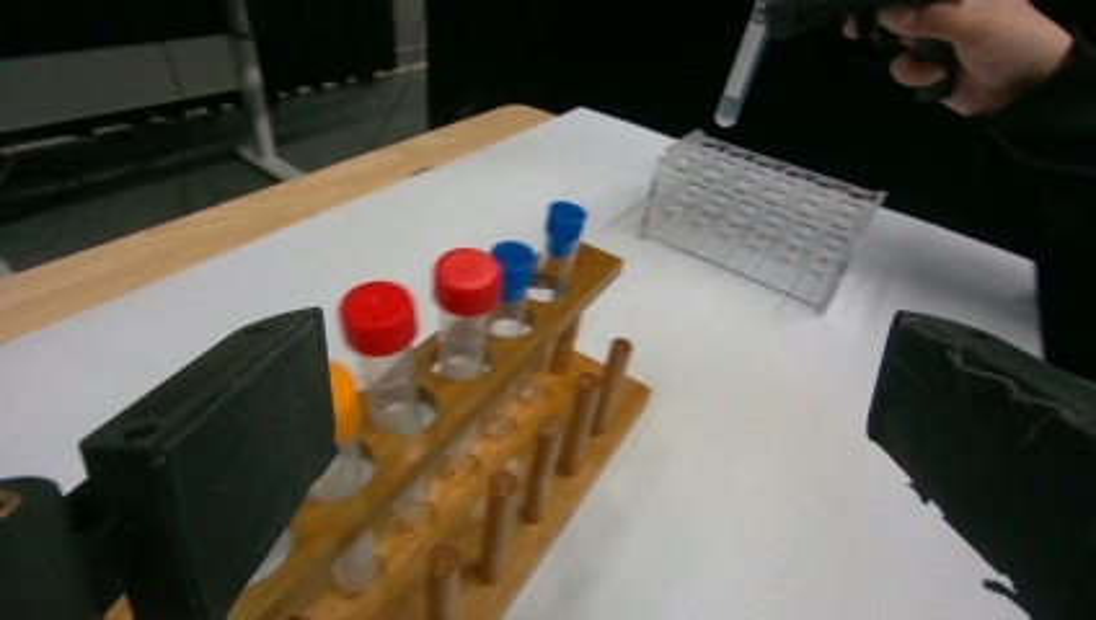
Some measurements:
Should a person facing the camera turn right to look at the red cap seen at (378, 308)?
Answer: Yes
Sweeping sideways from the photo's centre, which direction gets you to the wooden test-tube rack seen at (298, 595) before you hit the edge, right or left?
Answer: Left
